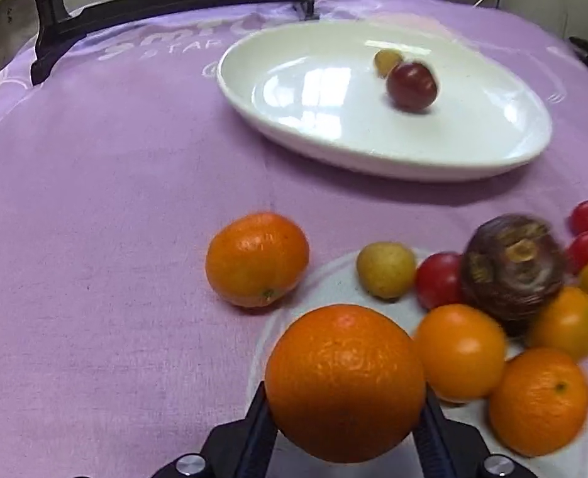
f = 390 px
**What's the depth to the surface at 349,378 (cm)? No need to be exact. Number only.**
9

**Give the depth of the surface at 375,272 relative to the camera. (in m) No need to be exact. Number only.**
0.16

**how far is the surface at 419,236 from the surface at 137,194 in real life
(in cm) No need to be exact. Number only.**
16

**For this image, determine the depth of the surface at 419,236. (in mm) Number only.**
197

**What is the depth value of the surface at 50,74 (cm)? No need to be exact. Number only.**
38

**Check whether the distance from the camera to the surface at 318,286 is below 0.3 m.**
yes

